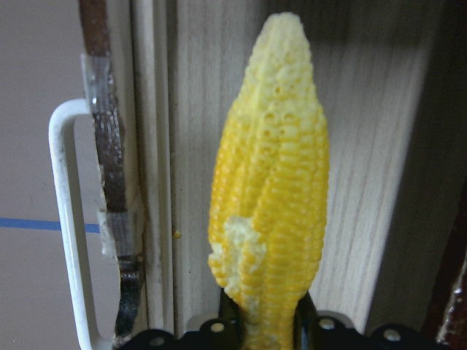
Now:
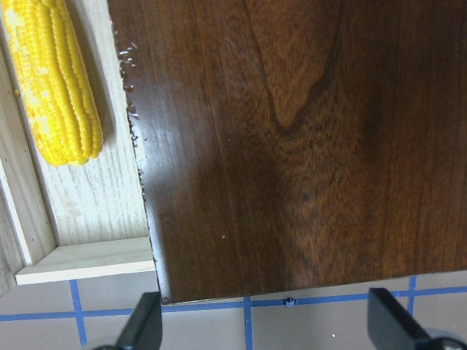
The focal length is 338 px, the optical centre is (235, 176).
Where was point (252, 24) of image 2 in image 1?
out of view
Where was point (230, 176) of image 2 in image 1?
out of view
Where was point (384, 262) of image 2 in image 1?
out of view
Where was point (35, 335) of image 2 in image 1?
out of view
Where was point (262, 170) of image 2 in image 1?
out of view
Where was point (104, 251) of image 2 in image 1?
out of view
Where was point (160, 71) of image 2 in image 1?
out of view
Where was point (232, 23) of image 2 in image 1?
out of view
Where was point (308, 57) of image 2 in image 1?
out of view
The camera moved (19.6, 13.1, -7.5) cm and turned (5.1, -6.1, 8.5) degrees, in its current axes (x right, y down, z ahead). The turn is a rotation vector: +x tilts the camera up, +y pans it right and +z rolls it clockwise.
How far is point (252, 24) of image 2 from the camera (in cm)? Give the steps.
Match in image 1: out of view, so can't triangulate
Depth by eye: about 19.9 cm
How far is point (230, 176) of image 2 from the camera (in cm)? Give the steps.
Match in image 1: out of view, so can't triangulate
Depth by eye: about 22.1 cm
